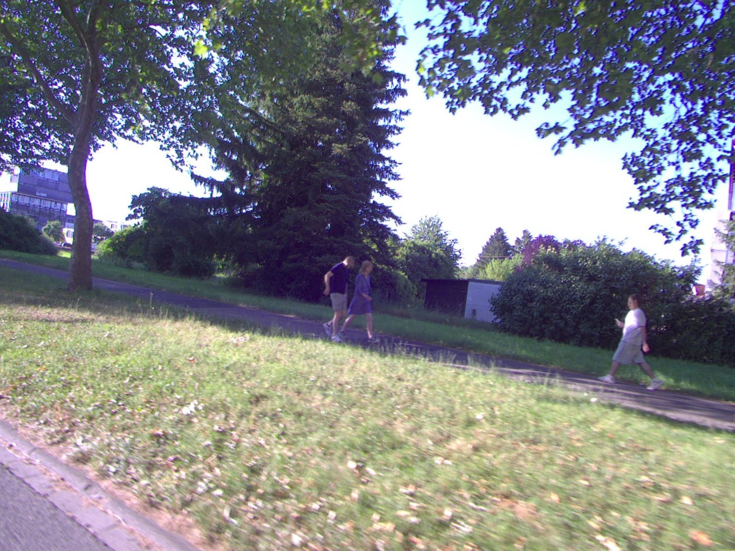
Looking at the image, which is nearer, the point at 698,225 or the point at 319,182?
the point at 698,225

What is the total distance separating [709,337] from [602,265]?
15.5ft

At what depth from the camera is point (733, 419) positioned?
6.59m

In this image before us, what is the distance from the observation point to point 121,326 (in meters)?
8.24

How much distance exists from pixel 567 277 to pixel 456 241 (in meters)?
33.2

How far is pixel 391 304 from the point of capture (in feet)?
92.9

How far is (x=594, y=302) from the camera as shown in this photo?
1850cm

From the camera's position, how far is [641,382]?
8762mm

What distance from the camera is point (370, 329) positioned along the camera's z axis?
10.2 meters

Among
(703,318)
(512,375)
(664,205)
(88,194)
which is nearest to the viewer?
(512,375)

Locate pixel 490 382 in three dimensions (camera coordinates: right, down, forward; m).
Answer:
(1.90, 1.59, 6.90)

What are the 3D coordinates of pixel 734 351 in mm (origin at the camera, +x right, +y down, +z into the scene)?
(13846, 2777, 16745)

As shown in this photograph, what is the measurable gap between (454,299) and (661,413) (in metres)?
20.2

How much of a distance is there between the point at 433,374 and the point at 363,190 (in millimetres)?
19745

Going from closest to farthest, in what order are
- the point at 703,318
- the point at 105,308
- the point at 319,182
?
1. the point at 105,308
2. the point at 703,318
3. the point at 319,182

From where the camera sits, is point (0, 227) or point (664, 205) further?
point (0, 227)

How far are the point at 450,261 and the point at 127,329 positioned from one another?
40654 mm

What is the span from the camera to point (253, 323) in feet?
33.8

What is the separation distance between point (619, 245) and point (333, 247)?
1380cm

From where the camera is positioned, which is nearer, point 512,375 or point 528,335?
point 512,375

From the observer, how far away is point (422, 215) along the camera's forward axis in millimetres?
52284

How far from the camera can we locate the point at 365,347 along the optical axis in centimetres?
934

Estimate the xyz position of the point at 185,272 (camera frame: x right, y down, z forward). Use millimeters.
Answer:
(-14516, -206, 36547)
